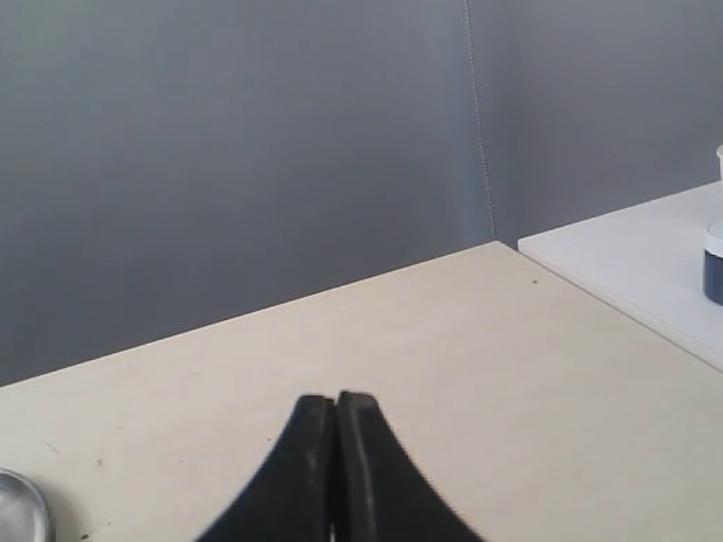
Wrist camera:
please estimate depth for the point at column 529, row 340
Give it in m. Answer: About 0.581 m.
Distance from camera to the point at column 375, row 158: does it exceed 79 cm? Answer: Yep.
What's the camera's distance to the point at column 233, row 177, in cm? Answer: About 95.6 cm.
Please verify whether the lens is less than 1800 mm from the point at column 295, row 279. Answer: Yep.
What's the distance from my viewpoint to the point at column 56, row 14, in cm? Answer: About 82.7 cm.
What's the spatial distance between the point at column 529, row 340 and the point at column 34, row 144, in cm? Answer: About 67.9 cm.
